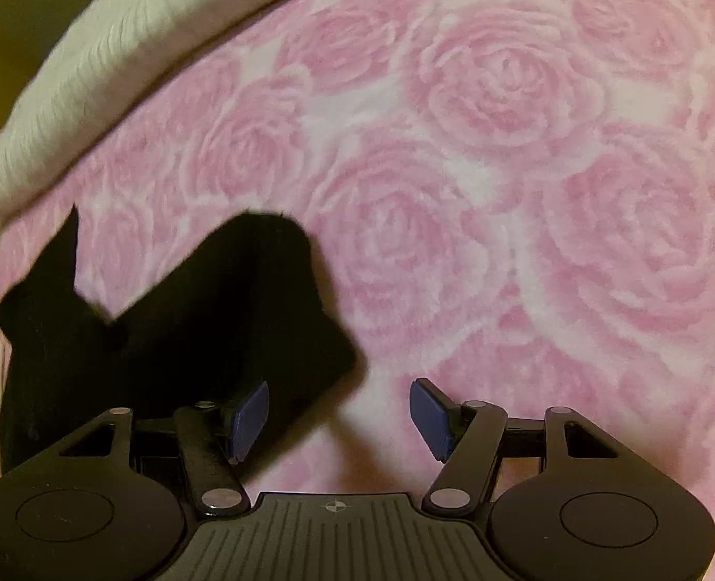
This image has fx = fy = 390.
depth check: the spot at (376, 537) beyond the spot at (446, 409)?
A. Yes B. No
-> B
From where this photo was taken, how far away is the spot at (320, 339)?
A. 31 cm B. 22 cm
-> B
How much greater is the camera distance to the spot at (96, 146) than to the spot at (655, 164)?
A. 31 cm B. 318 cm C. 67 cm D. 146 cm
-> A
